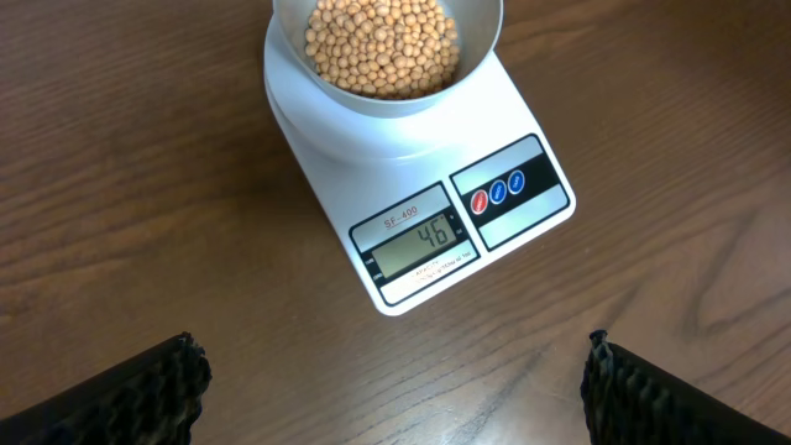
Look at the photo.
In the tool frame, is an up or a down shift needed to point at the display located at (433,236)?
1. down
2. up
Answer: 1
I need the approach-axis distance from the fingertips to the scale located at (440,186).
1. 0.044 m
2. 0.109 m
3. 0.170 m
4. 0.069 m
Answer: 3
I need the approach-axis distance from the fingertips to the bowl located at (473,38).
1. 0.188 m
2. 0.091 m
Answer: 1
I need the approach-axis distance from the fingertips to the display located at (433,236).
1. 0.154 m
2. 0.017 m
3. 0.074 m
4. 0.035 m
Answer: 1
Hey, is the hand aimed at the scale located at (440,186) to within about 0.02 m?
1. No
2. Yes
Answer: 1
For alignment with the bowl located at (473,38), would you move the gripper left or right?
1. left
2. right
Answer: 2
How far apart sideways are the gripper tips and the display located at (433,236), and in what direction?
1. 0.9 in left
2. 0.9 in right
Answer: 2
